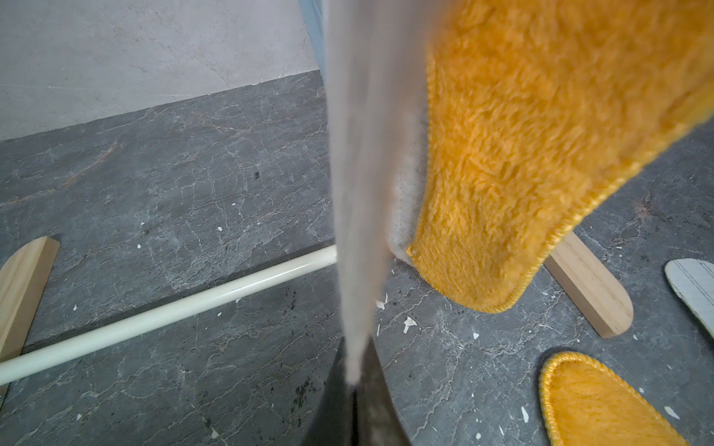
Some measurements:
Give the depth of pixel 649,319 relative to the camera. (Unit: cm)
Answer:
17.2 centimeters.
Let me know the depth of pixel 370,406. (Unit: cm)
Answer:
6.3 centimeters.
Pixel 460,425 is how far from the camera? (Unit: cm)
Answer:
14.8 centimeters.
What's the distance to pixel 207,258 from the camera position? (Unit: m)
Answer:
0.217 meters.
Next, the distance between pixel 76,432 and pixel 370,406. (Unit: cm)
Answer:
21.8 centimeters.
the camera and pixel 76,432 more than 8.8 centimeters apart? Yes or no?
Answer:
Yes.
